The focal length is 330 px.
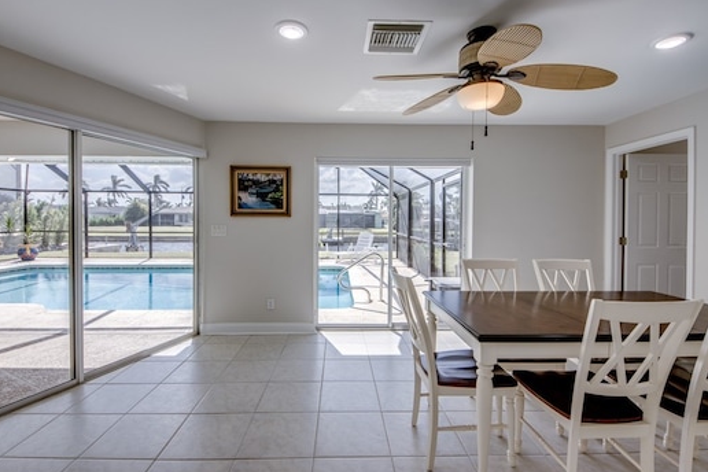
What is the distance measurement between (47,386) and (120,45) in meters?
2.55

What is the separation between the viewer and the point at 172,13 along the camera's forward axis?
1682mm

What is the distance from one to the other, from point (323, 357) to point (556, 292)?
2045 mm

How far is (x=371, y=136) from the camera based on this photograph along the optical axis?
12.3 ft

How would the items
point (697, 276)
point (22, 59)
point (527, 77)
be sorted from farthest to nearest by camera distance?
point (697, 276) → point (22, 59) → point (527, 77)

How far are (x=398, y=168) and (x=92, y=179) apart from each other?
317 cm

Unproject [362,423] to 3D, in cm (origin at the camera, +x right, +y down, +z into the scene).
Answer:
(5, 121, 221)

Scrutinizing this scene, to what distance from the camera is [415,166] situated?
3911mm

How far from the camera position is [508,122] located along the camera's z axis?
3696 millimetres

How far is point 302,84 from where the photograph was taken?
2.59 m

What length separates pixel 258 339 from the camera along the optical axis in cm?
363

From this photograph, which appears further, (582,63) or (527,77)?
(582,63)

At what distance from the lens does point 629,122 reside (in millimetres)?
3484

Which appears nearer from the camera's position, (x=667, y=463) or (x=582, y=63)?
(x=667, y=463)

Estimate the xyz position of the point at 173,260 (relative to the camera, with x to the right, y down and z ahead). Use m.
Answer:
(-2.24, 0.29, 4.05)

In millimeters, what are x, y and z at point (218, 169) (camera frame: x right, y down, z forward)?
(-1539, -762, 3677)

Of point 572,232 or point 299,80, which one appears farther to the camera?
point 572,232

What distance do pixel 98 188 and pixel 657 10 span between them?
446 centimetres

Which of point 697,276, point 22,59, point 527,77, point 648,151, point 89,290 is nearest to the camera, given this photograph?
point 527,77

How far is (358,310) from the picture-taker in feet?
14.2

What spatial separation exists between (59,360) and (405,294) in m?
3.01

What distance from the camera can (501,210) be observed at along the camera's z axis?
3.85 metres

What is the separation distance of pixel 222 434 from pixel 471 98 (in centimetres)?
246
